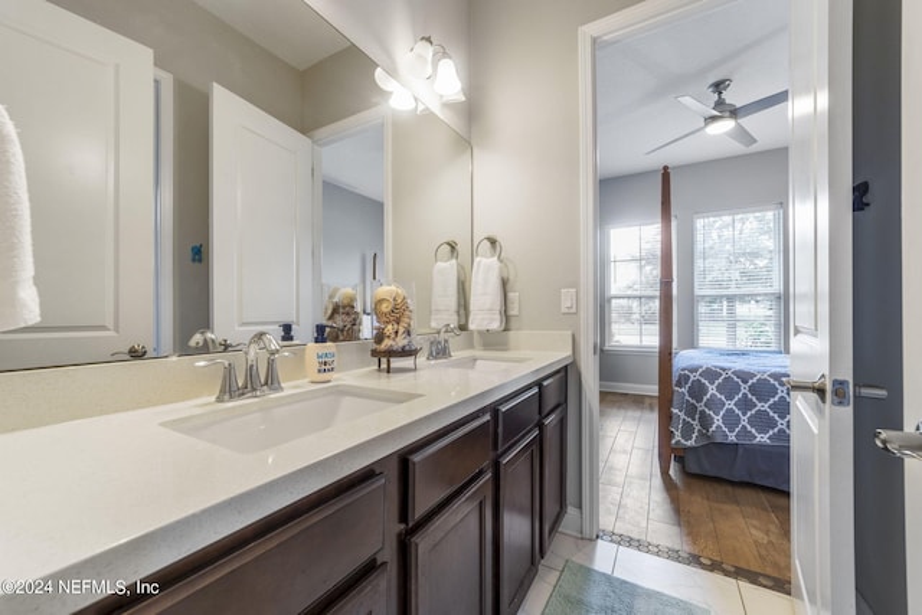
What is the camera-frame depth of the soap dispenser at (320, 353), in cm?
110.3
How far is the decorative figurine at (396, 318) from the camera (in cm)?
135.4
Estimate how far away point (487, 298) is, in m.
1.947
